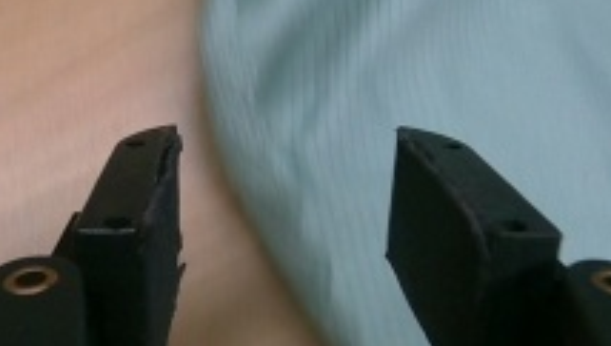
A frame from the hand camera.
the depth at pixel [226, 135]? 14.5 centimetres.
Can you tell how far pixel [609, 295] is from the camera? 7.0 centimetres.
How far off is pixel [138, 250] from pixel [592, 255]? 12.0 centimetres.
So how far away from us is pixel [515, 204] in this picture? 8.1 centimetres.
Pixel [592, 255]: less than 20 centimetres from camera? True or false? True.
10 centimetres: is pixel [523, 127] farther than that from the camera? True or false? True.
